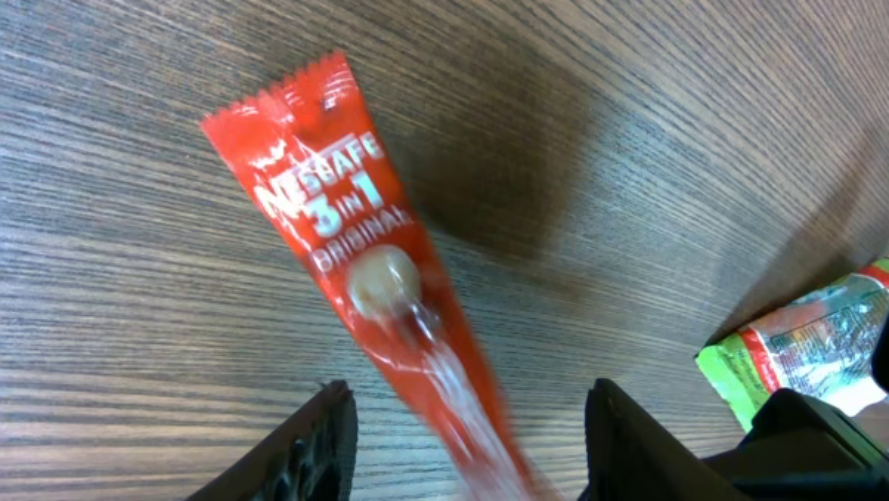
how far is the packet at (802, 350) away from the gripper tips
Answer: 0.237 m
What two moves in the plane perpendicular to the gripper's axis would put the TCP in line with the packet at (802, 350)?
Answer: right 0.175 m / down 0.094 m
